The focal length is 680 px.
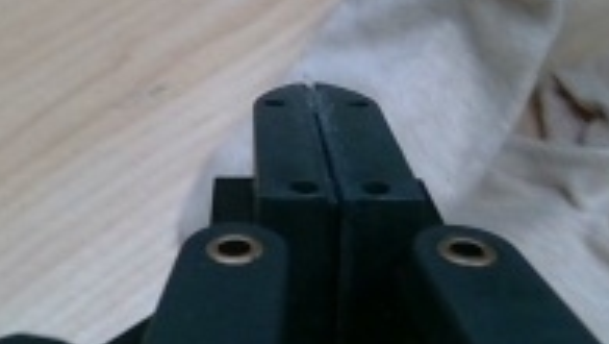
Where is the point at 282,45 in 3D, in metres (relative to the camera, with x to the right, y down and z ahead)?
(-0.008, -0.044, 0.232)

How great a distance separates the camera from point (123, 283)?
178 mm

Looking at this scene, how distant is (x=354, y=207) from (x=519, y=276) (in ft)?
0.058

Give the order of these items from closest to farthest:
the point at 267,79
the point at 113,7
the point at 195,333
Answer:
1. the point at 195,333
2. the point at 267,79
3. the point at 113,7

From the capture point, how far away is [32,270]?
180 mm

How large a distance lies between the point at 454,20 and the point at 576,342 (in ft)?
0.425

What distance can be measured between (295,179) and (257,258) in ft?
0.047

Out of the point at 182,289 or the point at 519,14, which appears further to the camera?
the point at 519,14

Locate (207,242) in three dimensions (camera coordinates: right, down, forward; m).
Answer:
(-0.010, 0.007, 0.070)

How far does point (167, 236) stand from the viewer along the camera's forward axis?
7.35 inches

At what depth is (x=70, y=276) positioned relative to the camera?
17.9cm

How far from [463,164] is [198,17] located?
0.119 metres

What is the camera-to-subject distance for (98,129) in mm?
210

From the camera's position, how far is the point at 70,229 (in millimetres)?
188

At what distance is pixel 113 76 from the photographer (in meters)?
0.224

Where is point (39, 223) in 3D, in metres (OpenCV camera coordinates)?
(-0.076, 0.015, 0.189)

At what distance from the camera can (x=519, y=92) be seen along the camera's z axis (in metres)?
0.172

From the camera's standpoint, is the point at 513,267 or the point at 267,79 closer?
the point at 513,267

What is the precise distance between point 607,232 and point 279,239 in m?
0.137

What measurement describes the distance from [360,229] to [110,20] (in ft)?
0.636

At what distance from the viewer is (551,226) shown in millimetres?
184

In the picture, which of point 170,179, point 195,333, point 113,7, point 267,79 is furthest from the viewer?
point 113,7

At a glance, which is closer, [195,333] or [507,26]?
[195,333]
